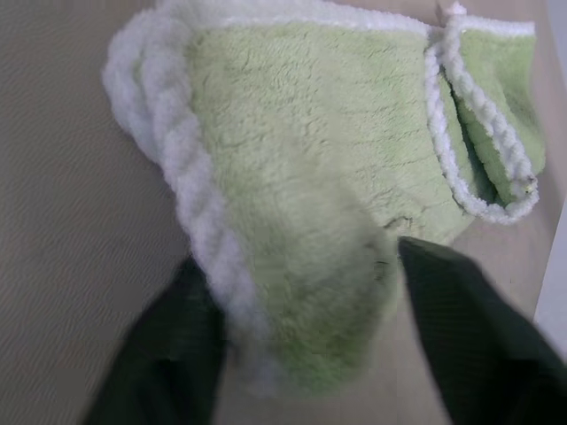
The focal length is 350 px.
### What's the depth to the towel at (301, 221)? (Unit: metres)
0.08 m, roughly.

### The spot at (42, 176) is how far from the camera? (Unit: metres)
That's 0.08 m.

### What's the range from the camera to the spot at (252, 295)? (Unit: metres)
Its depth is about 0.07 m.

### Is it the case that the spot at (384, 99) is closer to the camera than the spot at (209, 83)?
nope

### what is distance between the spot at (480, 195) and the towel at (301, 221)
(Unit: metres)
Close to 0.12 m.

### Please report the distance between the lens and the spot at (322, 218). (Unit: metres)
It's 0.09 m away.

